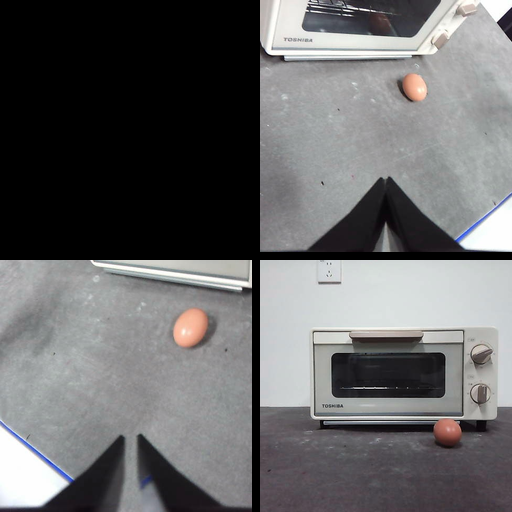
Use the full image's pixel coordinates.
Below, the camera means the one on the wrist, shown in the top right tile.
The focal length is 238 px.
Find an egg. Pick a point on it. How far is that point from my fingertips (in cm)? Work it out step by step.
Where the fingertips would meet: at (387, 183), depth ≈ 12.3 cm
Egg: at (414, 87), depth ≈ 45.6 cm
Ahead = object depth - fingertip depth = 45.6 - 12.3 = 33.3 cm
Right of the fingertips ≈ 5.4 cm
Down from the fingertips ≈ -10.4 cm
Total distance = √(ahead² + right² + down²) = √(33.3² + 5.4² + (-10.4)²) = 35.3 cm
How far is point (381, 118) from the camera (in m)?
0.418
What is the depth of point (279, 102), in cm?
33.7
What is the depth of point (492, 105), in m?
0.630
